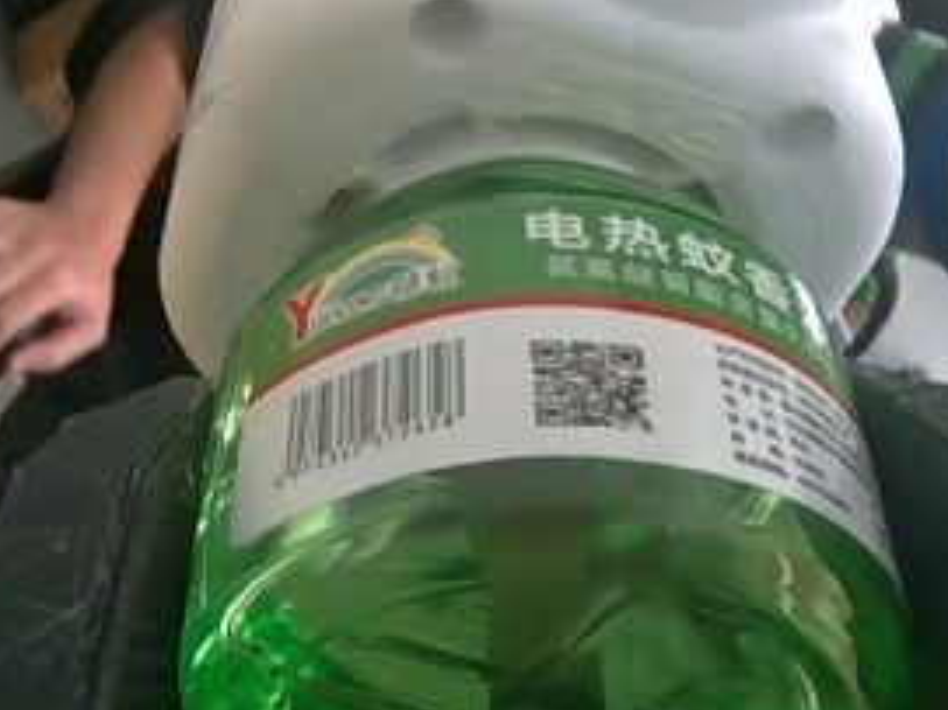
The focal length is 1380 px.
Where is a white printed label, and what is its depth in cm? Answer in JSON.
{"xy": [491, 386], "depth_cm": 6.9}
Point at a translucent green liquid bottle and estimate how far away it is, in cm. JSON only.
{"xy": [543, 589], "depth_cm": 7.0}
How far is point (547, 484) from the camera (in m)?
0.067
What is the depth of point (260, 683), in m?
0.073
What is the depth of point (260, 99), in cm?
9.6
